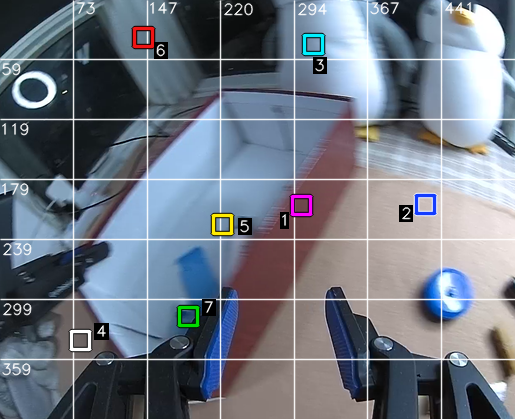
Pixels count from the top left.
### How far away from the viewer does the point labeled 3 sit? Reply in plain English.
I'd estimate 0.263 meters.

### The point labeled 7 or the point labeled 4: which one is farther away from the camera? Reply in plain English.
The farther one is the point labeled 4.

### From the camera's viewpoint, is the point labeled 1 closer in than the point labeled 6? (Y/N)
Y.

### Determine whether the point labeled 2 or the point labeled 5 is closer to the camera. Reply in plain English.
The point labeled 2 sits closer.

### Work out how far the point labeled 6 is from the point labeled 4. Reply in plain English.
Just about 0.619 meters.

